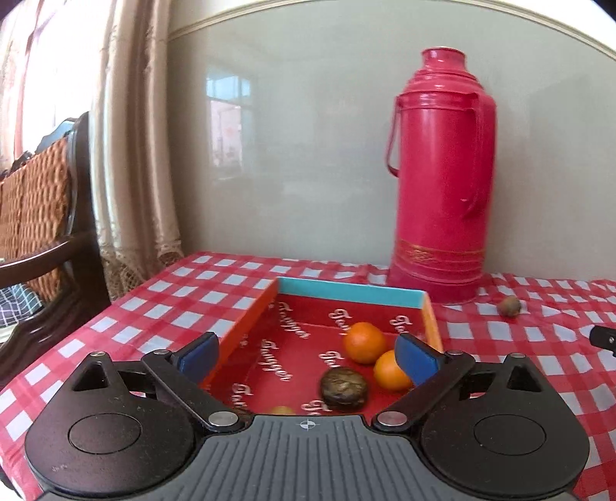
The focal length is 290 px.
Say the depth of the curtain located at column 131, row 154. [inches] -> 19.4
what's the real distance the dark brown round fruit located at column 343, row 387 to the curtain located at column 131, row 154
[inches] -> 23.3
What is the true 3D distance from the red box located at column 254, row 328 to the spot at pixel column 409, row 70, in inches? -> 19.0
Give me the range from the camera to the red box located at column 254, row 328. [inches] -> 10.7
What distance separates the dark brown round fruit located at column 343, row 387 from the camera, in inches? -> 8.2
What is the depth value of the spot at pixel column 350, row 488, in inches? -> 1.6
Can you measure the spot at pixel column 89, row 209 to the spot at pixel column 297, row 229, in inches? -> 21.2
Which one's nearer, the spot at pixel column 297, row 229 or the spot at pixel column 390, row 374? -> spot at pixel column 390, row 374
